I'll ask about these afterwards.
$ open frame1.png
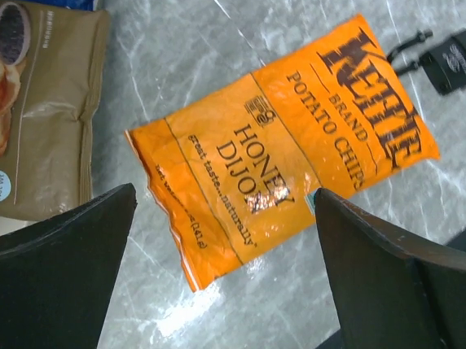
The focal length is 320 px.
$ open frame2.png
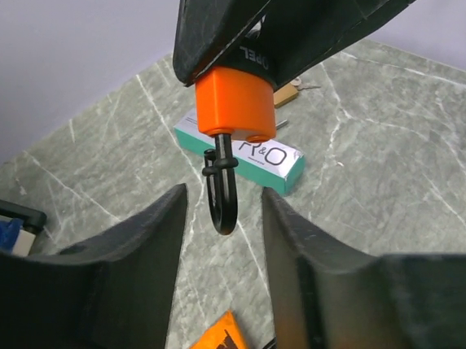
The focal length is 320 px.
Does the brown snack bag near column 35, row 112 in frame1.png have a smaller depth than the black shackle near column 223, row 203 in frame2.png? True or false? false
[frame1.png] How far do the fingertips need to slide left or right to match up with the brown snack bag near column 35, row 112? 16.3 cm left
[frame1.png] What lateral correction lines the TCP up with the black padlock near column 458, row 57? 22.9 cm right
